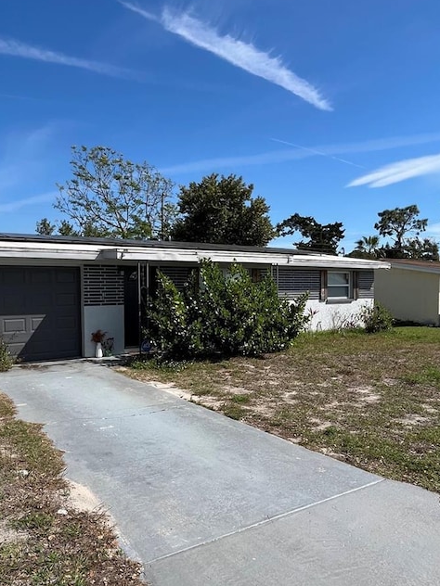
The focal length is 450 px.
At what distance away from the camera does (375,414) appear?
6159 millimetres

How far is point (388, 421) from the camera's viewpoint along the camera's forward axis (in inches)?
229

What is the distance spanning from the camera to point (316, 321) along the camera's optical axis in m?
15.7

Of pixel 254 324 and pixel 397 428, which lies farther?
pixel 254 324

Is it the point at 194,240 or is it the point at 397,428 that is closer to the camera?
the point at 397,428

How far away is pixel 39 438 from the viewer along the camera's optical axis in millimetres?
4879

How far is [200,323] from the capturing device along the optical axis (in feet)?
33.3

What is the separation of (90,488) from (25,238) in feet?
26.7

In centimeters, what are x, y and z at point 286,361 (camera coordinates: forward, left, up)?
(1044, -152, -158)

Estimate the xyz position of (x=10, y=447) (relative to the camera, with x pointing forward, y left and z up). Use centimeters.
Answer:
(451, 219, -162)

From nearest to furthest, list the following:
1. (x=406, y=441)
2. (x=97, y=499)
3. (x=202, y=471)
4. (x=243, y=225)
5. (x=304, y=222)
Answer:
(x=97, y=499) < (x=202, y=471) < (x=406, y=441) < (x=243, y=225) < (x=304, y=222)

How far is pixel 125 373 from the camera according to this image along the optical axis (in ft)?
28.9

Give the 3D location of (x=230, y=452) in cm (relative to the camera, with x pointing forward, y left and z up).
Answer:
(470, -11, -169)

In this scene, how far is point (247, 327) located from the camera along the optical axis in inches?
423

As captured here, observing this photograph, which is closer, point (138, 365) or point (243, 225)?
point (138, 365)

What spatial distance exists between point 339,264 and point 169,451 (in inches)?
489

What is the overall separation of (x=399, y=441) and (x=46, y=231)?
123 feet

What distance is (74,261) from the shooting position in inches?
405

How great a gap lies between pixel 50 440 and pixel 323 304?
12.6 meters

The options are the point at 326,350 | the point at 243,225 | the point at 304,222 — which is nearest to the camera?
the point at 326,350

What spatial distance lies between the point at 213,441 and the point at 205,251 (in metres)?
8.04

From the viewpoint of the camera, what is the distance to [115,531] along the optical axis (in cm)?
307

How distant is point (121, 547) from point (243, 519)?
932 mm
